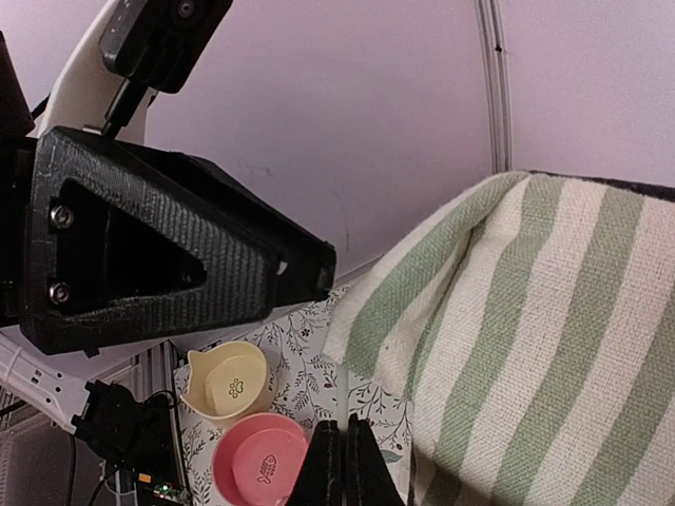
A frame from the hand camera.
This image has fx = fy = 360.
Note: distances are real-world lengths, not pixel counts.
1. What's the length of the vector from point (315, 372) to point (113, 460)?
roughly 297 millimeters
2. Quick one: depth of point (512, 125)?
roughly 612 millimeters
3. what is distance of point (477, 35) to the camera
roughly 525 millimeters
4. Measure how far point (477, 35) and point (512, 125) are from each other.
roughly 187 millimeters
5. What is the distance between the camera and point (113, 460)?
roughly 329 millimeters
